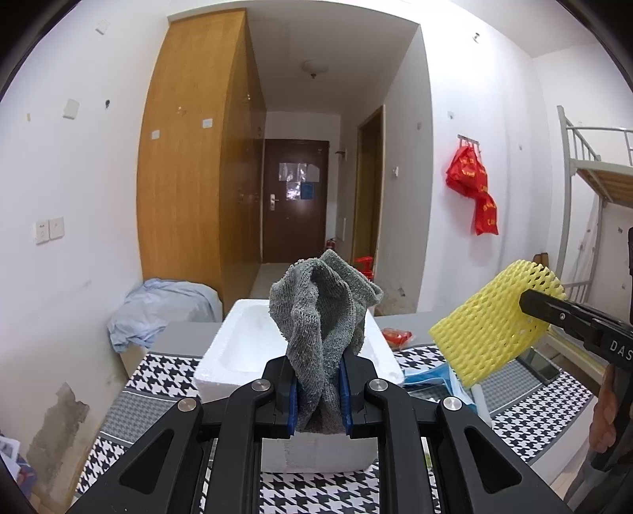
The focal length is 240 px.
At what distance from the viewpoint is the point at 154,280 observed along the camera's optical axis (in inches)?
52.15

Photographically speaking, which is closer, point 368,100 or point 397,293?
point 397,293

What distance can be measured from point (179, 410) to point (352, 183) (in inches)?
126.10

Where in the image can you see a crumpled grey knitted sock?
[323,312]

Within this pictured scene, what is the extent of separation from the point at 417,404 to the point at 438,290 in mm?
1663

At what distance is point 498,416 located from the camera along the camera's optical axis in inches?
10.86

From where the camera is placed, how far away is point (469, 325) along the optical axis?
162 mm

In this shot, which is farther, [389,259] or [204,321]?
[389,259]

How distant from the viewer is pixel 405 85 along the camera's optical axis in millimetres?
1405

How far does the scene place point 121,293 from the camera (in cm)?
108.0

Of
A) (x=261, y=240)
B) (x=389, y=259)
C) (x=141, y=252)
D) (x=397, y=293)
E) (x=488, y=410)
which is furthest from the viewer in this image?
(x=261, y=240)

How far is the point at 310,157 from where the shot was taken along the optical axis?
11.851 ft

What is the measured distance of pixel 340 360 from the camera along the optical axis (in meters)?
0.10

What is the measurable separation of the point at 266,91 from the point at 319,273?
11.565ft

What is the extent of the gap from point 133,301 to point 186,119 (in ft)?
3.71

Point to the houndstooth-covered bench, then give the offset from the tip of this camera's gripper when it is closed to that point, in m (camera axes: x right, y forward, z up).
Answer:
(158, 372), offset (-0.308, 0.238, -0.153)

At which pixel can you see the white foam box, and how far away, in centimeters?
(253, 348), 32.7 centimeters

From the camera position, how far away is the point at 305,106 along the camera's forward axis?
10.341 ft

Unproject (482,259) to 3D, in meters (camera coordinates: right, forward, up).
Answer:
(1.223, 1.522, 0.113)

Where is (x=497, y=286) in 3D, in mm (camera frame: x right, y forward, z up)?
(146, 160, -10)
